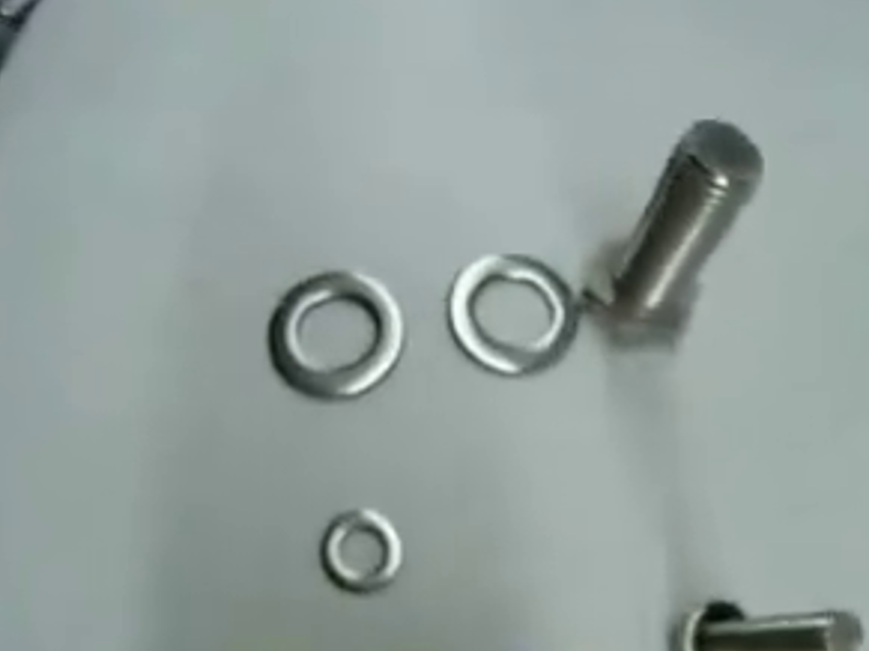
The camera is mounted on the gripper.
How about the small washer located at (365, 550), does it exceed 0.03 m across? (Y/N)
N

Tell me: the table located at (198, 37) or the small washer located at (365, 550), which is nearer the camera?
small washer

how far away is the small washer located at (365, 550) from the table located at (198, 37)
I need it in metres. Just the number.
0.209

